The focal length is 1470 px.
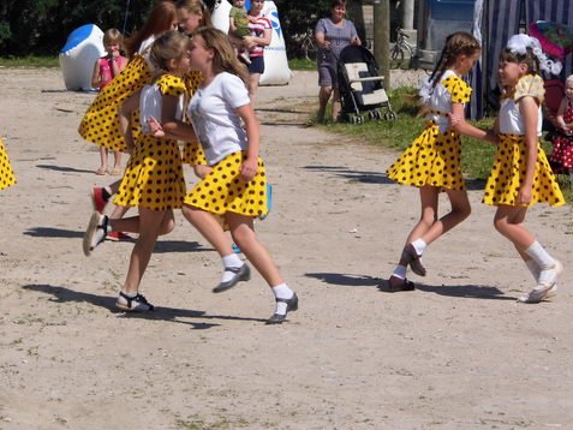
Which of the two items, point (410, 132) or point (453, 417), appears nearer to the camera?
point (453, 417)

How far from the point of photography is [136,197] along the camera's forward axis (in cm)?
790

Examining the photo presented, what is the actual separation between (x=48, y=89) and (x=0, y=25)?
8.34 meters

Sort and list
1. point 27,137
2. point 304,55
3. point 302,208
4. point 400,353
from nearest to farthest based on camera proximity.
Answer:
point 400,353
point 302,208
point 27,137
point 304,55

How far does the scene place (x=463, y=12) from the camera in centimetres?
2617

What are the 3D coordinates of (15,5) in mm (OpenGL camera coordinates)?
(-5801, 4479, -31162)

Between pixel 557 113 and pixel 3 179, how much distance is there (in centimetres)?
611

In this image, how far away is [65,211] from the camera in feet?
37.9

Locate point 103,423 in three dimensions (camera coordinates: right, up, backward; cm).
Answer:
(-75, -86, -608)

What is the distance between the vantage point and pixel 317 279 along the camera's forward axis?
30.4 feet

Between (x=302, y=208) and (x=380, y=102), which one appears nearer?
(x=302, y=208)

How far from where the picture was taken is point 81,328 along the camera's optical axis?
7.75 meters

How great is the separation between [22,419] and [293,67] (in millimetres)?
23205

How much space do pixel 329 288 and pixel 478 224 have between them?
2800 mm

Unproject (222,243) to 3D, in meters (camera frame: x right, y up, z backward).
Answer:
(-0.33, -0.15, -7.72)

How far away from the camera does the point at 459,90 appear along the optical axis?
8658mm

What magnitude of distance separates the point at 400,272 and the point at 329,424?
9.45 ft

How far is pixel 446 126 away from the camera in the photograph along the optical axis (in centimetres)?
883

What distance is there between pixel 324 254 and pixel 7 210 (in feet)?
9.03

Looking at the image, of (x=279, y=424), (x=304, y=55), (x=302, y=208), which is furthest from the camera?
(x=304, y=55)

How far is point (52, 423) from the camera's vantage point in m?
6.06

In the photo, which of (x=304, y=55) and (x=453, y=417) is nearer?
(x=453, y=417)

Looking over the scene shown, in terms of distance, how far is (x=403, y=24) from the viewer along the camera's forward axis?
32919mm
